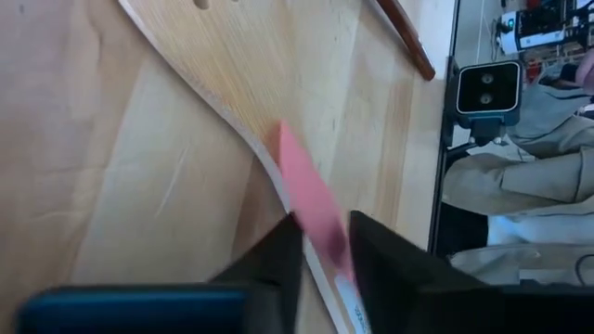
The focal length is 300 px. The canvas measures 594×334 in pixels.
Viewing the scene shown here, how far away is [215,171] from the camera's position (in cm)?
7.2

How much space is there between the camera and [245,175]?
0.079 m

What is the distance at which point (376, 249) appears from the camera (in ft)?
0.253

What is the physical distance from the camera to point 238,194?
0.078 m

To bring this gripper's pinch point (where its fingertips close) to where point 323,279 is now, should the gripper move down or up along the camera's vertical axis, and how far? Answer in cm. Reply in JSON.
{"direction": "down", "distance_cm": 2.0}

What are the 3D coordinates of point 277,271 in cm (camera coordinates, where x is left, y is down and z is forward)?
(0.5, 2.2, 6.4)

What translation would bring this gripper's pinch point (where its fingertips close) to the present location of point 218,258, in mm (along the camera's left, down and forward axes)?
(30, 3, -34)

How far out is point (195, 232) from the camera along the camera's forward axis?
7.0 cm

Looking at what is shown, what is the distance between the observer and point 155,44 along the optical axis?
0.060 meters

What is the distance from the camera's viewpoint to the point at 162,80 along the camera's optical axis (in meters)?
0.062

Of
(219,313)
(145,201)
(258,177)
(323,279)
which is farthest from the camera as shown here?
(323,279)

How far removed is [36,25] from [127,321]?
0.049 meters

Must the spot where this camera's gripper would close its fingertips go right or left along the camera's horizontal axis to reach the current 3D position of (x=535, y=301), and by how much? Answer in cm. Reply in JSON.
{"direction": "right", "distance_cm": 1.8}

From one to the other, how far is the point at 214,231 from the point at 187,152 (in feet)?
0.068

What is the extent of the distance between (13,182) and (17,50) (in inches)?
0.83

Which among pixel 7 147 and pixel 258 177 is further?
pixel 258 177

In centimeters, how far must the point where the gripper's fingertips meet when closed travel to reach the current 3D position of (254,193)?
3.7

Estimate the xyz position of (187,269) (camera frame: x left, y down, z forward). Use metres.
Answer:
(0.026, 0.023, 0.069)

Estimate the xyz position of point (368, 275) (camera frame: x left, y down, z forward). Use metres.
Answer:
(-0.019, 0.030, 0.085)

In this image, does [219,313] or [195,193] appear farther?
[195,193]

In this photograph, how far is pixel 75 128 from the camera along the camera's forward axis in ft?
0.170

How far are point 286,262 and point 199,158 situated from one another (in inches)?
1.22

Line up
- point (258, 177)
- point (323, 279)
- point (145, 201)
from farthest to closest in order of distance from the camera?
point (323, 279) > point (258, 177) > point (145, 201)

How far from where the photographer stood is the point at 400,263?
67 mm

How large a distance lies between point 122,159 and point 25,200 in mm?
16

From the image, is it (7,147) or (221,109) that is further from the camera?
(221,109)

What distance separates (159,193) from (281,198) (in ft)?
0.123
